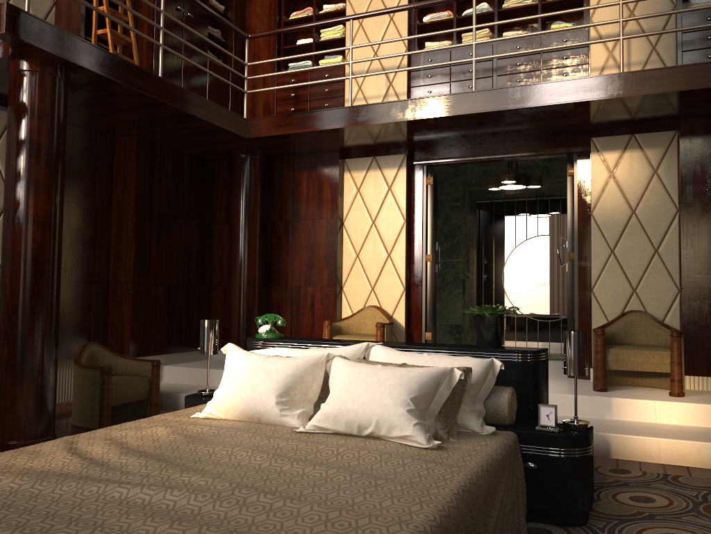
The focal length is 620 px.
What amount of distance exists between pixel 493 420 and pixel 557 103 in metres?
2.48

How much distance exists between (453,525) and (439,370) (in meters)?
0.81

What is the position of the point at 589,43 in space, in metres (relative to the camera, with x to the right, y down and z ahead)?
(1.56, -1.49, 4.12)

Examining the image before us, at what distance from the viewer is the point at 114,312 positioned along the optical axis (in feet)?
16.6

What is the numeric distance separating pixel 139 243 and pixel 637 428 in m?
3.92

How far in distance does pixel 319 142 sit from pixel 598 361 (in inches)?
110

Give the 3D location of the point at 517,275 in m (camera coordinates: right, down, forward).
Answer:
(1.79, 0.10, 6.79)

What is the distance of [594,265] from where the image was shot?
469cm

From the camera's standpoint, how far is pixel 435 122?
459cm

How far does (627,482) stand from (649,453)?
498mm

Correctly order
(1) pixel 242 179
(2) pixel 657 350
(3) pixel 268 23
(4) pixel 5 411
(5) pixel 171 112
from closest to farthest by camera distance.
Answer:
(4) pixel 5 411 → (2) pixel 657 350 → (5) pixel 171 112 → (1) pixel 242 179 → (3) pixel 268 23

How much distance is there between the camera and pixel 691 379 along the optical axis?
14.2 ft

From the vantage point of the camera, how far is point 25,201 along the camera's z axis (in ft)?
11.2

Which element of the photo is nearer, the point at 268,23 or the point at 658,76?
the point at 658,76

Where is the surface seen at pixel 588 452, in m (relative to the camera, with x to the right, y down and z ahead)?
(0.91, 0.72, 2.41)

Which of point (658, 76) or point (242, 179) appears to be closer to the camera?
point (658, 76)

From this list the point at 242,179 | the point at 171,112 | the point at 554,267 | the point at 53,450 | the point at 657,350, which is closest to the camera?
the point at 53,450

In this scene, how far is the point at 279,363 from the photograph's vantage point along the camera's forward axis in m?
2.43

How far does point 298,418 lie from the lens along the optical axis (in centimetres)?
233

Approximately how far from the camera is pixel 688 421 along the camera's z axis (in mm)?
3735

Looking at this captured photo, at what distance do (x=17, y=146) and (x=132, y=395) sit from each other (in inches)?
70.6

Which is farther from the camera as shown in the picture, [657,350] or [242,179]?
[242,179]

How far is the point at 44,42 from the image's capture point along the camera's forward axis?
3.35 meters
